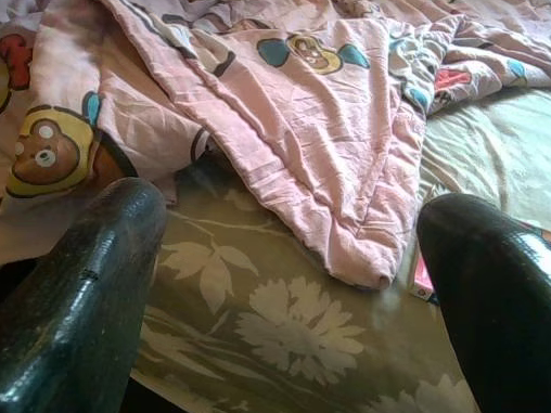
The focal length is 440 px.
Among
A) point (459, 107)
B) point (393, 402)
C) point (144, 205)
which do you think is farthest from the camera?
point (459, 107)

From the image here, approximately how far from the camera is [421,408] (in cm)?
36.5

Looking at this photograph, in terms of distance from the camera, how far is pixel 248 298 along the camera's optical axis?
0.377 meters

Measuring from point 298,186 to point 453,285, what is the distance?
1.056 feet

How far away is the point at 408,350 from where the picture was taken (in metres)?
0.363

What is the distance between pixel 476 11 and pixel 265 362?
90.4 centimetres

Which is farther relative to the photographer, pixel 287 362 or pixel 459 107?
pixel 459 107

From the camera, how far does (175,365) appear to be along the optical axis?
1.470 feet

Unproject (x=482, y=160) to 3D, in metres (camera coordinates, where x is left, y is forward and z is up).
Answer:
(-0.256, 0.551, 0.057)

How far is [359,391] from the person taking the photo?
0.376 m

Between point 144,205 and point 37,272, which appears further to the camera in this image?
point 144,205

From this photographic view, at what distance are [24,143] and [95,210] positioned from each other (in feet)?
0.893

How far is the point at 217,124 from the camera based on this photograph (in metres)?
0.385

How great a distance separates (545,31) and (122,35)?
3.045 feet

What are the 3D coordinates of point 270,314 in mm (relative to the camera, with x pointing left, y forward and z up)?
(5, 375, -91)

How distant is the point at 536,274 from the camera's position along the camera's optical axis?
66 millimetres

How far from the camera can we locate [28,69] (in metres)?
0.346

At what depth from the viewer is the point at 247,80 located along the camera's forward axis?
45.2cm

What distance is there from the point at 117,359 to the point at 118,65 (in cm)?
35.7

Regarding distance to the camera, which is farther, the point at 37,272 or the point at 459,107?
the point at 459,107

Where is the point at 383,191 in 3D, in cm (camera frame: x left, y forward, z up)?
(-10.5, 43.3, 1.5)

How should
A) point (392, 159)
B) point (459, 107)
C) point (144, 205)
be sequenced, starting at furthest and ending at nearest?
1. point (459, 107)
2. point (392, 159)
3. point (144, 205)

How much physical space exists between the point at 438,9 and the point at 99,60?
74.2 cm
